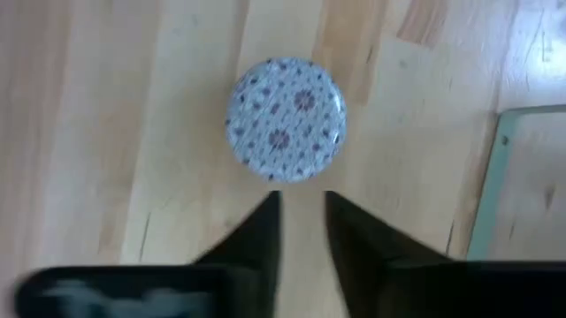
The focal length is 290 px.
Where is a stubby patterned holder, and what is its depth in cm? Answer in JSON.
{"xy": [286, 119], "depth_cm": 11.8}
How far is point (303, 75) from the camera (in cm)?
11.9
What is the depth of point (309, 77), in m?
0.119
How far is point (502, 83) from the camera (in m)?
0.210
